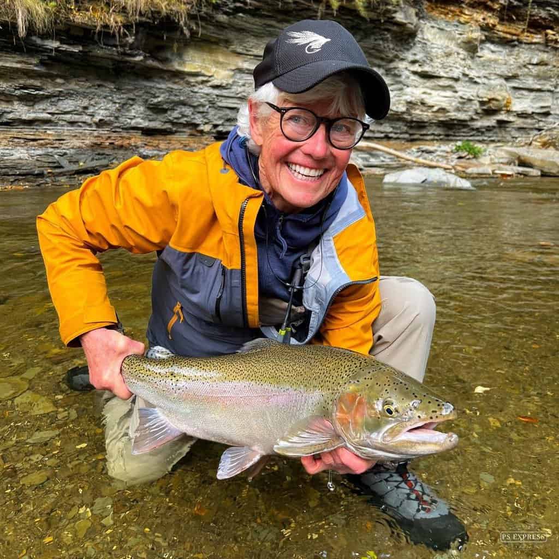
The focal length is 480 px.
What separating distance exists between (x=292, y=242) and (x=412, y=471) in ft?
4.02

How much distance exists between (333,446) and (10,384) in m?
2.15

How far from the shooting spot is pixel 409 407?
1705 millimetres

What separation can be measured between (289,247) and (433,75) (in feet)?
70.3

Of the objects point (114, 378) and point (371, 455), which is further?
point (114, 378)

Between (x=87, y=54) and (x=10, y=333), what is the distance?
12.3 m

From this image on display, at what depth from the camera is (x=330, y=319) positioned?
2354 millimetres

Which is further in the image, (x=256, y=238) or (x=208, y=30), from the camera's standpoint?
(x=208, y=30)

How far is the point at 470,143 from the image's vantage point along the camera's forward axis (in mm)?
21516

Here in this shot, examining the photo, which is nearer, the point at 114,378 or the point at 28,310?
the point at 114,378

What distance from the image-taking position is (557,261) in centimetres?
564

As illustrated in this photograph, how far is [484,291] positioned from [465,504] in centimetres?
292

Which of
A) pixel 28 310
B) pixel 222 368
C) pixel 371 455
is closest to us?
pixel 371 455

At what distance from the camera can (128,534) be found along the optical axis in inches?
75.2

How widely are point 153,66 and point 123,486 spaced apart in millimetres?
14964

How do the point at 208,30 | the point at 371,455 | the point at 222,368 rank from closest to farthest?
the point at 371,455 < the point at 222,368 < the point at 208,30

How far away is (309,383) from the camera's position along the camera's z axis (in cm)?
195

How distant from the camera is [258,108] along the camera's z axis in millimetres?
2207

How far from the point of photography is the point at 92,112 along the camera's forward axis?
14.0m

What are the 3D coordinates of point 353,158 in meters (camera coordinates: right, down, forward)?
(2.69, -4.41, 17.44)

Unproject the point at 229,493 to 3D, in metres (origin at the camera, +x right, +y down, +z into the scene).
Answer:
(-0.22, 0.96, 2.15)

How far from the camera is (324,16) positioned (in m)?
16.9

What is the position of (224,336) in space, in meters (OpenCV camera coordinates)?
(-0.28, 0.28, 2.39)
